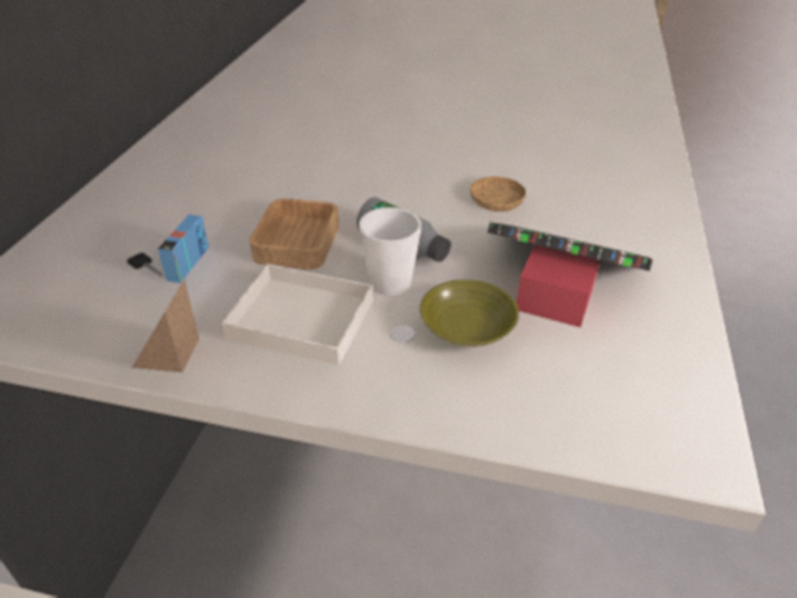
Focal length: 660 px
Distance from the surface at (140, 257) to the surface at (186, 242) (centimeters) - 7.6 cm
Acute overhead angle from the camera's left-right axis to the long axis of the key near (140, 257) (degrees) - 41°
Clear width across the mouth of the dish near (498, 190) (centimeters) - 7.3 cm
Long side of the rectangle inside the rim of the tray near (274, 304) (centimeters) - 12.3 cm
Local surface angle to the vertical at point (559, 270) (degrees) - 90°
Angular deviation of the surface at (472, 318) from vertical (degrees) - 90°
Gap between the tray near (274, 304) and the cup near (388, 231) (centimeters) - 1.1 cm
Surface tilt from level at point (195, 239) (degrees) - 89°
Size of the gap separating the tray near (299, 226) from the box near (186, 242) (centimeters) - 5.8 cm
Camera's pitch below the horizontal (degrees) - 40°
